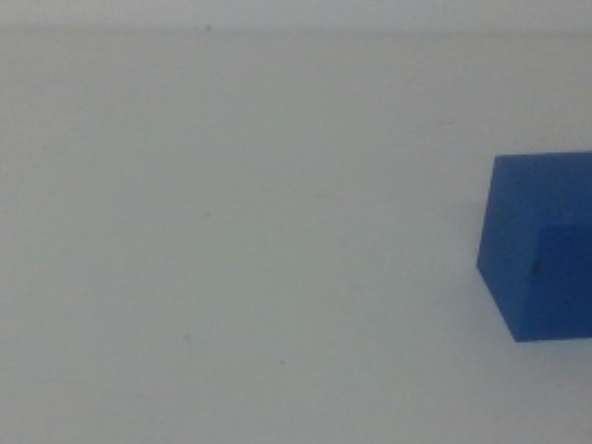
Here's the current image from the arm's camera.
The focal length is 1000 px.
Operator: Give the depth of the point at column 365, row 246 relative to the camera.
Robot: 423 mm
Operator: Camera distance of the point at column 217, row 5?
Robot: 622 mm
Operator: Find the distance between the point at column 407, row 76 and the camera.
Robot: 579 mm
Operator: So how far away from us is the point at column 297, row 396 in this picture?
Robot: 341 mm
Operator: does the point at column 438, row 396 sit closer to the lens than the point at column 365, row 49 does
(Y/N)
Robot: Y
Operator: What is the distance between the point at column 407, row 76 and the point at column 365, row 49, measured point to point?
Robot: 44 mm
Operator: Tell me the distance from the viewpoint to the point at column 279, row 91.
Robot: 558 mm
Operator: dist the point at column 297, row 396 to the point at column 217, row 5?
Robot: 344 mm
